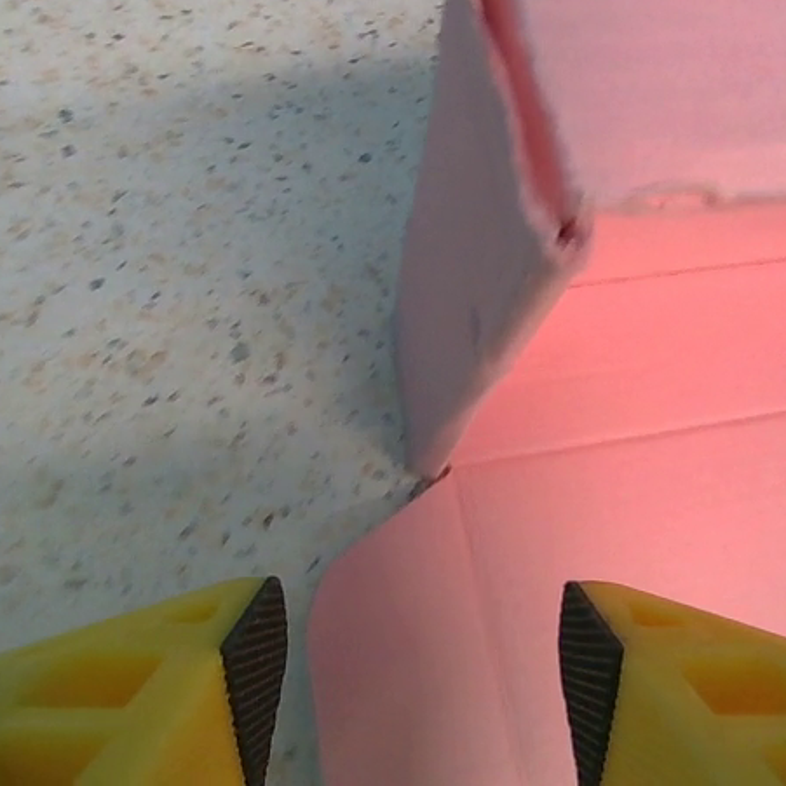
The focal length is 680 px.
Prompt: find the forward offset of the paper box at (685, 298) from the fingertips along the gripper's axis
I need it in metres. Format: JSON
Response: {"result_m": 0.093}

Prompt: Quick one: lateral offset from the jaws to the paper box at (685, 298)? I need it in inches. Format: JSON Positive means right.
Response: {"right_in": 2.6}

